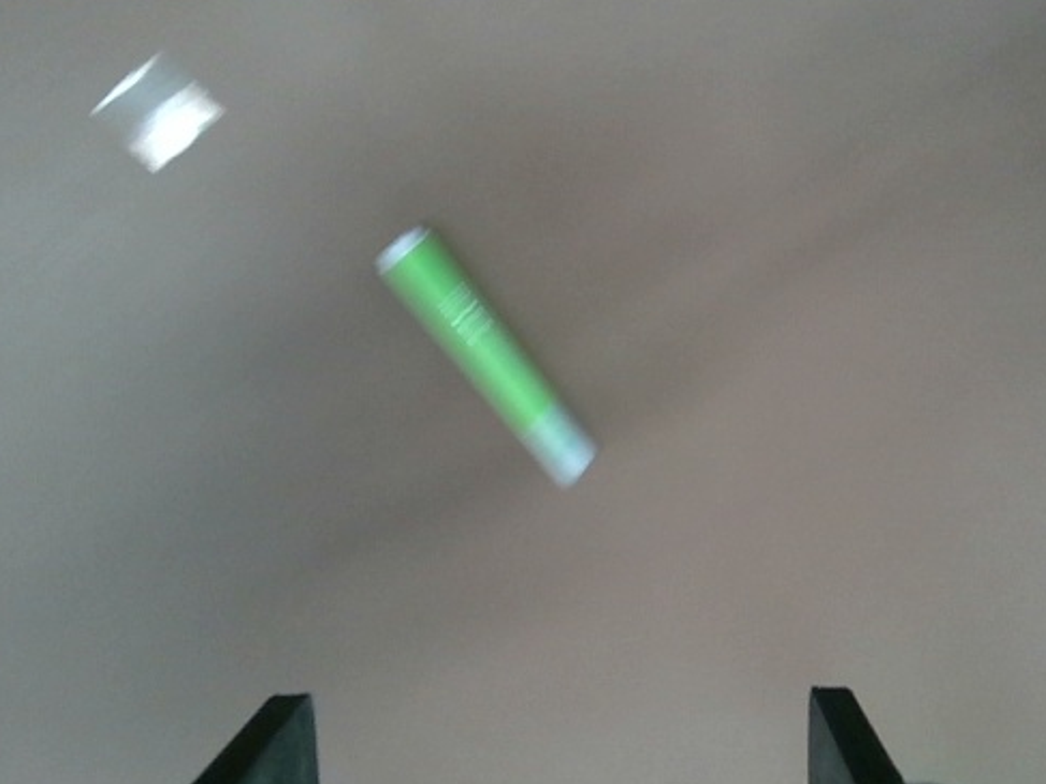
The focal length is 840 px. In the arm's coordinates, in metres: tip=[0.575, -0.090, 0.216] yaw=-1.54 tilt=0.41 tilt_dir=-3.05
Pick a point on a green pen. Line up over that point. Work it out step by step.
Green pen: pixel (419, 267)
Where the gripper would land: (578, 287)
Gap right in the image ≈ -0.066 m
Gap up in the image ≈ 0.014 m
Image right, in the arm's axes = (cos(yaw), sin(yaw)) = (cos(-1.54), sin(-1.54)) = (0.031, -1.000)
Image up, in the arm's axes = (-sin(yaw), cos(yaw)) = (1.000, 0.031)
Move = gap right * image right + gap up * image up = -0.066 * (0.031, -1.000) + 0.014 * (1.000, 0.031) = (0.012, 0.066) m
Goal = tip + move = (0.575, -0.090) + (0.012, 0.066) = (0.587, -0.024) m
Distance to move = sqrt(0.012^2 + 0.066^2) = 0.067 m
Lined up to begin with (within 0.02 m)? 0.067 >= 0.02, so no
